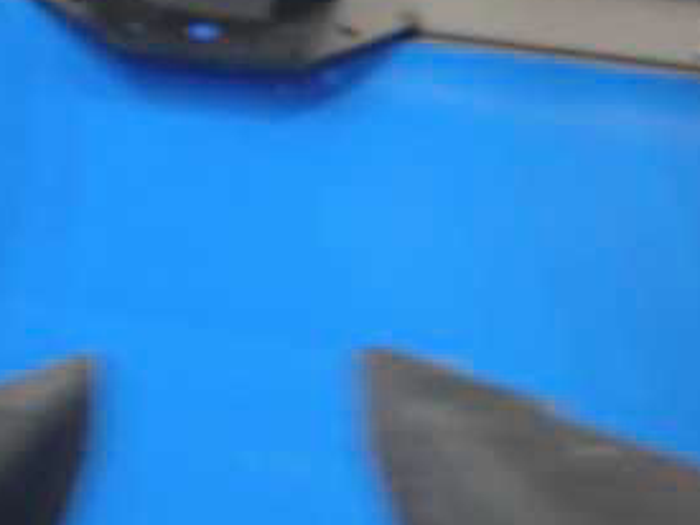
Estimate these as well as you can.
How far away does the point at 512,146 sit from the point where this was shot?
~0.747 m.
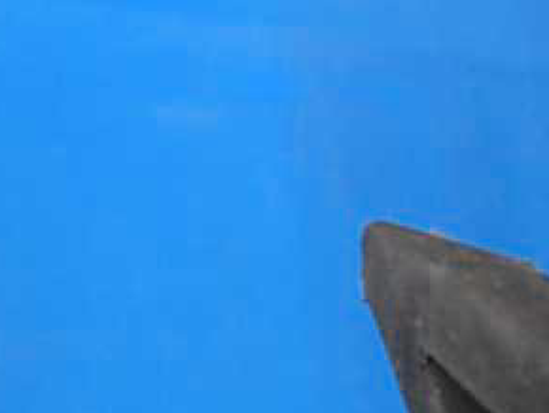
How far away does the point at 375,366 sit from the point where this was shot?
~0.446 m.
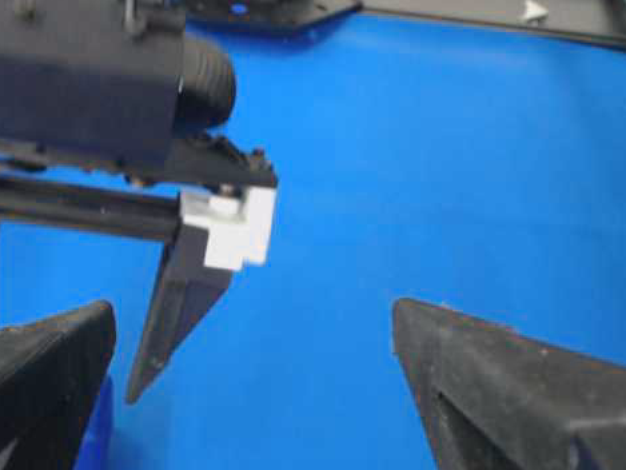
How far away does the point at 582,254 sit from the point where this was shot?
~0.567 m.
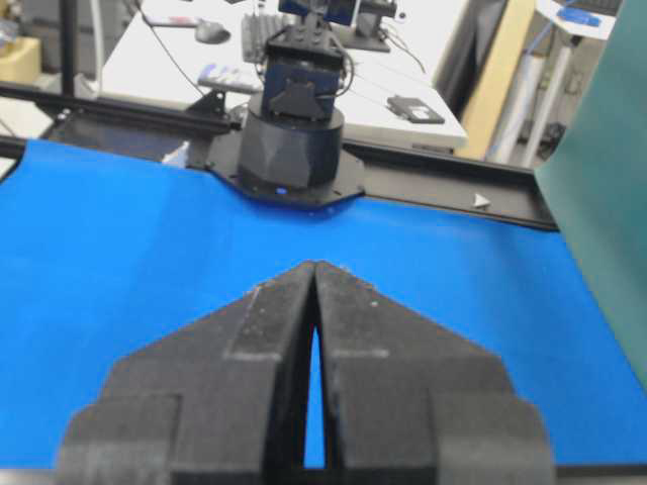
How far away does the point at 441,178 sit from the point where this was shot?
~0.910 m.
